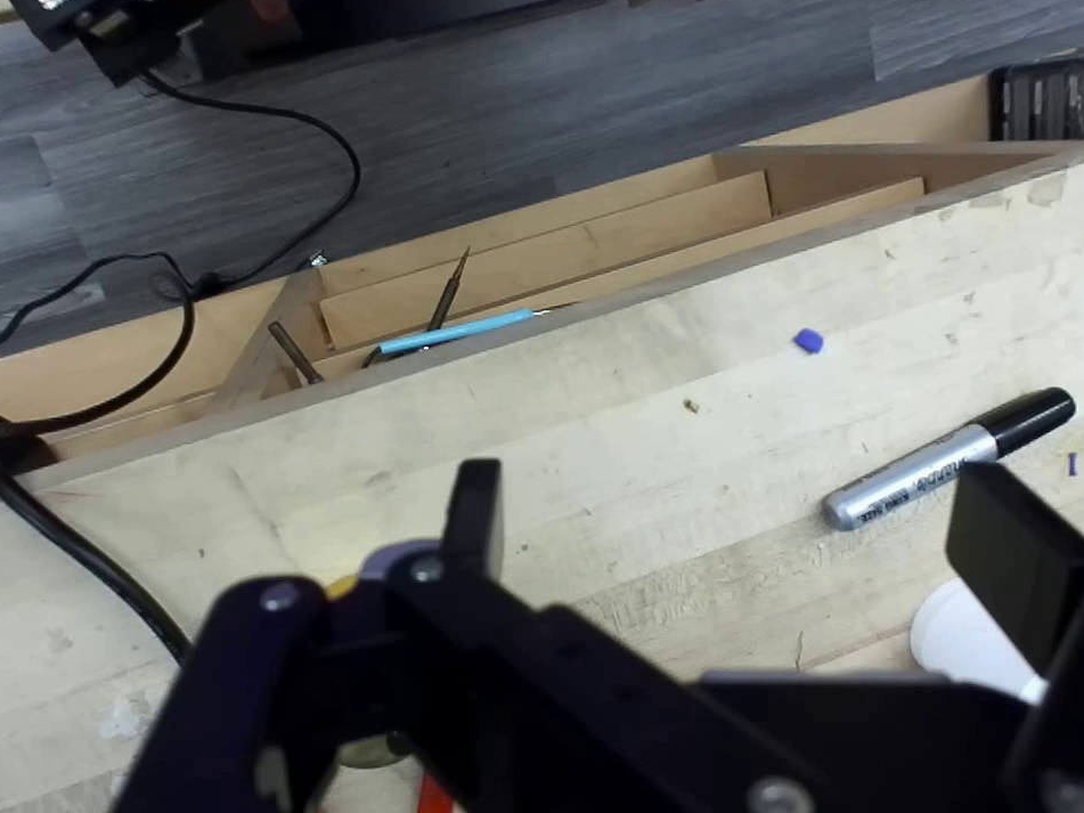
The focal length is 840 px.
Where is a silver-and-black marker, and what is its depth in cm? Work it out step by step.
Position in the image: (1026, 417)
Edge pixels: (828, 517), (1069, 397)
Size in pixels = sqrt((1069 - 828)^2 + (517 - 397)^2) = 269 px
True size ≈ 14.0 cm
Distance = focal length * true size / size in pixels = 840 * 14.0 / 269 = 43.7 cm
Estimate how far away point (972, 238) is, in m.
0.41
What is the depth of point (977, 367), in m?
0.43
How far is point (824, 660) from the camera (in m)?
0.47
